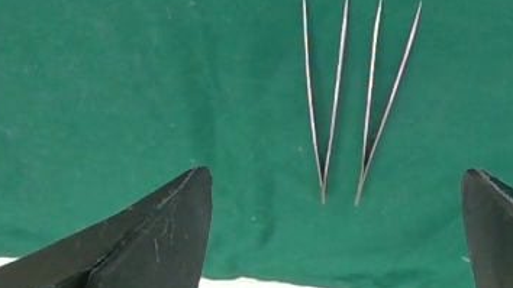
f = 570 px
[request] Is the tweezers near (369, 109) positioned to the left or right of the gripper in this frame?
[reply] right
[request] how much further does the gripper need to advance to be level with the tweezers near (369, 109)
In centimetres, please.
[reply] 8.9 cm
